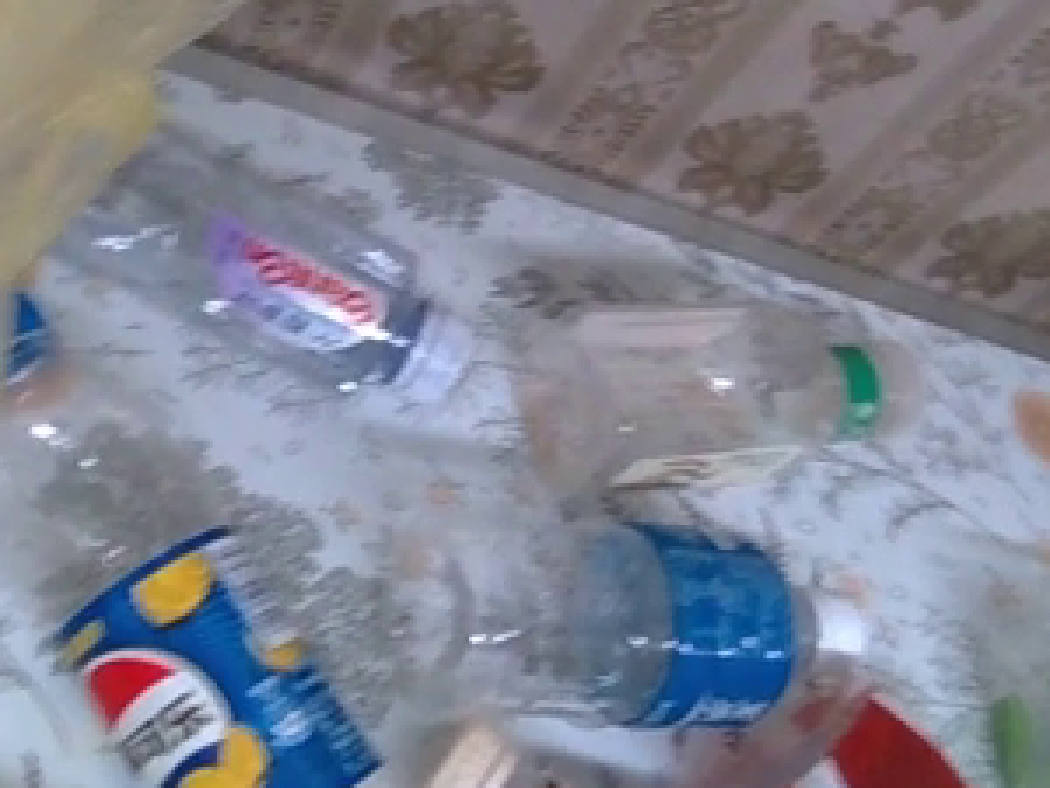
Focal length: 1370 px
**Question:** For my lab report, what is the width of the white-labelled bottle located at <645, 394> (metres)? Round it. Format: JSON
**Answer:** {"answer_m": 0.06}

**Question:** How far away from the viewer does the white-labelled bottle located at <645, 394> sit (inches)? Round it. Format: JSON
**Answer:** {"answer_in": 18}

